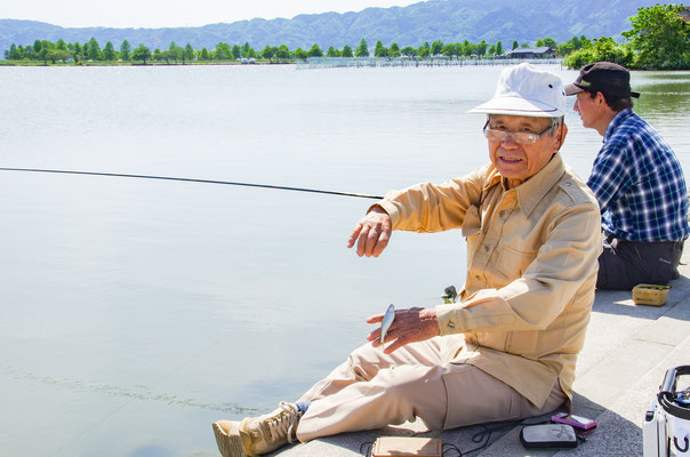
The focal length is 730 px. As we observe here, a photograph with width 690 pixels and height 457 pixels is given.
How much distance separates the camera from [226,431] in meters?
3.27

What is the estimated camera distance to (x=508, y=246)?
3.08 m

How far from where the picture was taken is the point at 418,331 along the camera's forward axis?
2.72 metres

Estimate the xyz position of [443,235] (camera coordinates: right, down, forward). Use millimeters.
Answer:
(1352, 102, 10000)

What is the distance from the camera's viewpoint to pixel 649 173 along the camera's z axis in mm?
4773

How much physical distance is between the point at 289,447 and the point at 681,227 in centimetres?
317

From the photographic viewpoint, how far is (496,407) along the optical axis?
3.05 m

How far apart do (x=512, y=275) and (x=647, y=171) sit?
2201 millimetres

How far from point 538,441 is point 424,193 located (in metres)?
1.23

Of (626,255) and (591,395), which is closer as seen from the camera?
(591,395)

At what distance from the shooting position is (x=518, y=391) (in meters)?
3.02

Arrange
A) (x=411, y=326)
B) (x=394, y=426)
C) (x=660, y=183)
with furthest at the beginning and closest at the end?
(x=660, y=183) → (x=394, y=426) → (x=411, y=326)

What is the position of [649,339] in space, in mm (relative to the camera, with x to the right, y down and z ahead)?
(1737, 635, 4168)

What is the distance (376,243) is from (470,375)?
667 mm

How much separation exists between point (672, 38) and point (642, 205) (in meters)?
75.2

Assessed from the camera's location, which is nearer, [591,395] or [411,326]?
[411,326]

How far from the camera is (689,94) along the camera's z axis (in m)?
36.2

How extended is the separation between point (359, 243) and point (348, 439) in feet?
2.72

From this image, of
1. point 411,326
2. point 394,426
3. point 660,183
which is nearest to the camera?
point 411,326

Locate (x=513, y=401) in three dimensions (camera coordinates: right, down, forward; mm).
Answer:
(708, 727, 3068)

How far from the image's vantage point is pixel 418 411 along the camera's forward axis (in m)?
3.02

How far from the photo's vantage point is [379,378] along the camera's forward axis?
10.0 ft

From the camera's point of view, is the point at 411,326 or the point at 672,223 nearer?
the point at 411,326
